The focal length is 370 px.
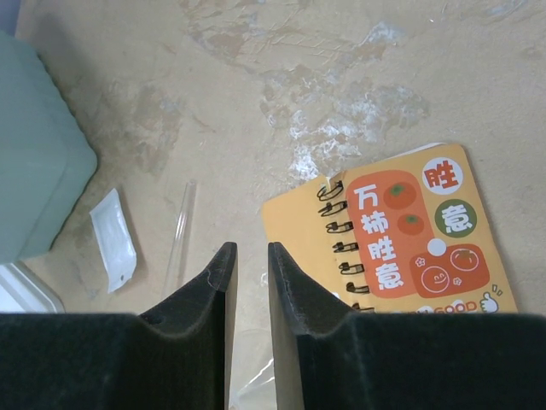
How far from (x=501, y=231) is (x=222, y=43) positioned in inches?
10.09

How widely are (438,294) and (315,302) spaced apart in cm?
14.8

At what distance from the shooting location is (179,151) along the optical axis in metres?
0.343

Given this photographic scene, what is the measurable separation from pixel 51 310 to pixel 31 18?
0.405 m

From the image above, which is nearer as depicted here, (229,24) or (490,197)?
(490,197)

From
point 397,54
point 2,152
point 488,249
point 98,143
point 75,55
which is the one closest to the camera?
point 488,249

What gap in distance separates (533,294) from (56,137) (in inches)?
16.73

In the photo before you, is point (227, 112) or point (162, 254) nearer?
point (227, 112)

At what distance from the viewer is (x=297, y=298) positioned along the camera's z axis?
88mm

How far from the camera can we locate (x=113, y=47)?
1.321 feet

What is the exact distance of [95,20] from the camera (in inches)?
16.72

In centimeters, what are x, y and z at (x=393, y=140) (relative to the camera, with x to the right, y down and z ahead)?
(7.8, -4.1, 24.3)

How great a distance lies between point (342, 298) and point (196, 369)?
0.180m

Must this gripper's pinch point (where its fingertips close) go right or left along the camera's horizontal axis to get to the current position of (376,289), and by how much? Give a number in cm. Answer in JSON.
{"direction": "right", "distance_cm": 6.8}

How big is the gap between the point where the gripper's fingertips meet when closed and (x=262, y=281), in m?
0.148

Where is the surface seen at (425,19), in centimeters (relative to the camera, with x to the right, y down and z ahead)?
(9.5, -11.6, 23.6)

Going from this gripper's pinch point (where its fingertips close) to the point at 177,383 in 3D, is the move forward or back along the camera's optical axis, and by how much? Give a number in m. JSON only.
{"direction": "back", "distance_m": 0.095}

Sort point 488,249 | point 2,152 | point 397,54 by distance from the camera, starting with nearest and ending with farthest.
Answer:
point 488,249, point 397,54, point 2,152

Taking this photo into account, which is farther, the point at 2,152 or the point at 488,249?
the point at 2,152

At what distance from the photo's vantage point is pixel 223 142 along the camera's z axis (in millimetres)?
316

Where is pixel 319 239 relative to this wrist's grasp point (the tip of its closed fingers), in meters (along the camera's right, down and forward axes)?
(0.038, 0.005, 0.091)

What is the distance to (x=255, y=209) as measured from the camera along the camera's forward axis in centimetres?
29.7

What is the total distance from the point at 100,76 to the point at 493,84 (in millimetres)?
386

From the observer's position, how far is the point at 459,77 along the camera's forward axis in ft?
0.737

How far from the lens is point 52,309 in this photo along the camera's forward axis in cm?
43.1

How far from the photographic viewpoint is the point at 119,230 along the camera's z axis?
1.237ft

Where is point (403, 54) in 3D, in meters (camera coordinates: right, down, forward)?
(0.083, -0.097, 0.242)
